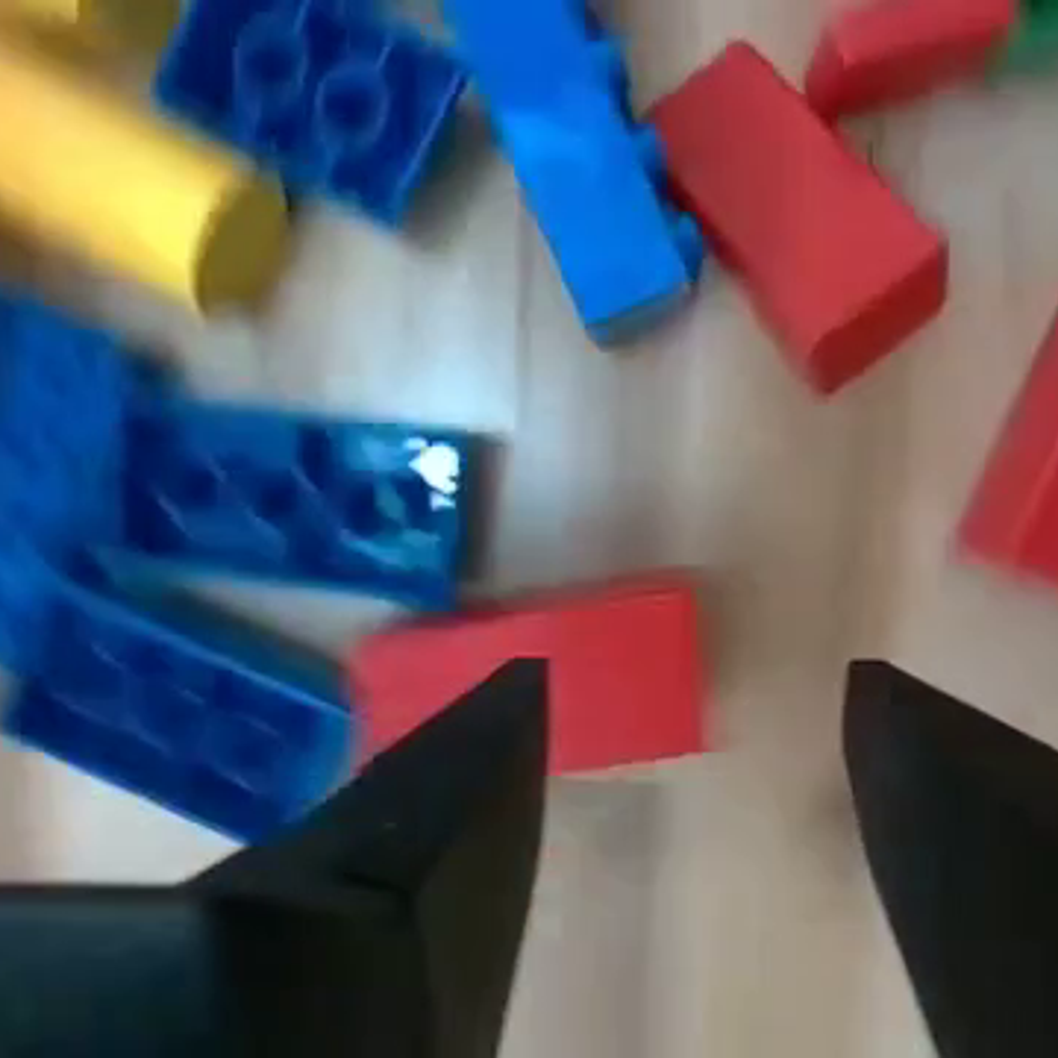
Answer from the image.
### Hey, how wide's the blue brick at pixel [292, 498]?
3.0cm

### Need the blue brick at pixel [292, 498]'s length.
6.5cm

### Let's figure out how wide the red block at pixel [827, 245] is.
2.9cm

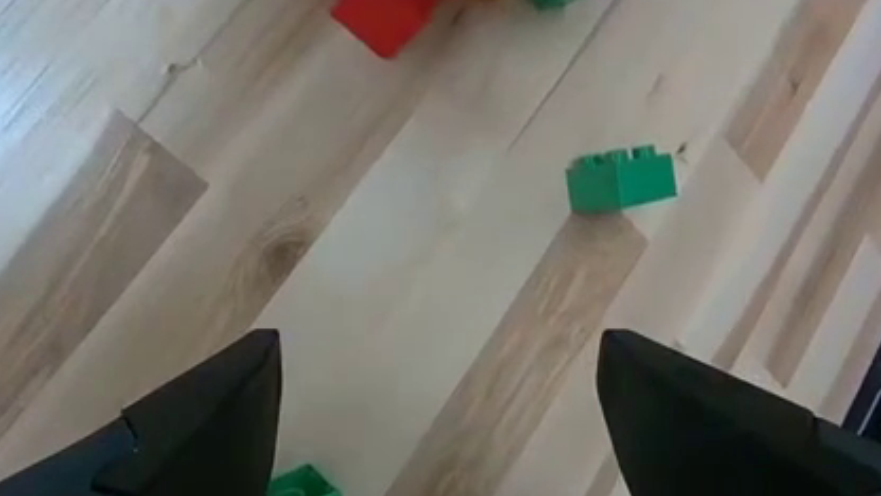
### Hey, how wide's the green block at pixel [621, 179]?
2.5cm

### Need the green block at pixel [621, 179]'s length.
4.3cm

